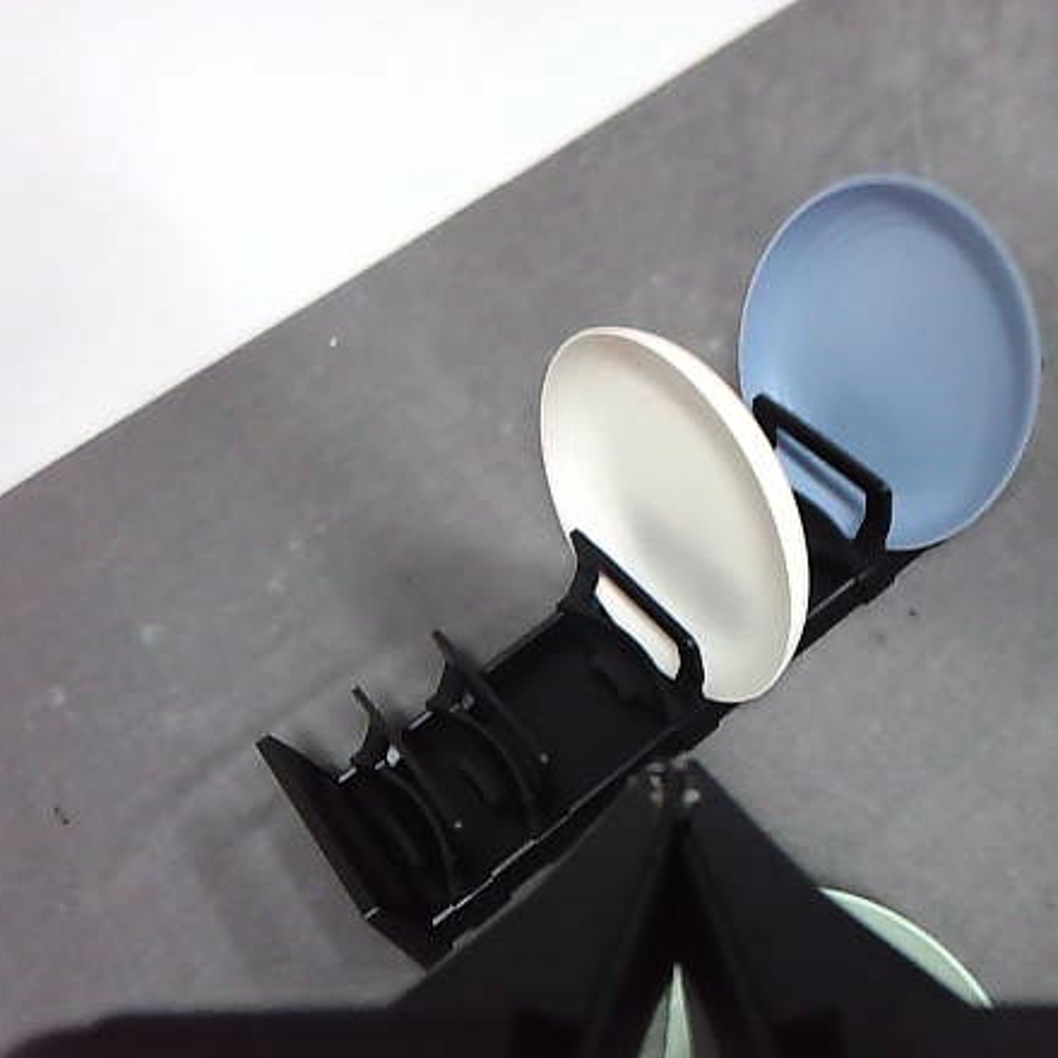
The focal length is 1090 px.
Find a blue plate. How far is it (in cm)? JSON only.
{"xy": [888, 318], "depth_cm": 60.0}
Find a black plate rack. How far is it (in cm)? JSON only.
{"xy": [455, 799], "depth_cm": 57.6}
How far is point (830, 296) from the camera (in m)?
0.618
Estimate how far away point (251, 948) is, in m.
0.567
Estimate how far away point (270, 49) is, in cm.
72.1
